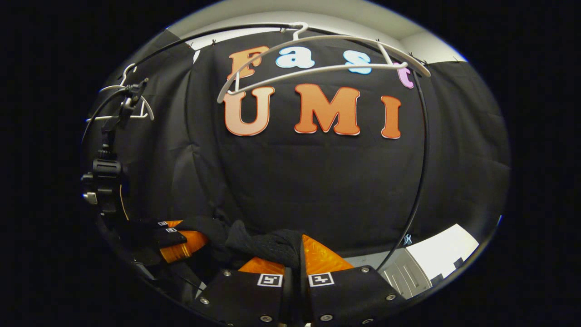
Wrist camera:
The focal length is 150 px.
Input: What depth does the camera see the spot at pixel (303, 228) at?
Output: About 877 millimeters from the camera.
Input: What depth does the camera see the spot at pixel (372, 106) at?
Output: About 715 millimeters from the camera.
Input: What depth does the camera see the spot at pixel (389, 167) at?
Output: About 784 millimeters from the camera.
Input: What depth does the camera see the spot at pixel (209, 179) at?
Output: About 786 millimeters from the camera.
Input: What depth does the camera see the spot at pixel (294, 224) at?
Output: About 870 millimeters from the camera.
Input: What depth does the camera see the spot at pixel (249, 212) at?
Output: About 851 millimeters from the camera.
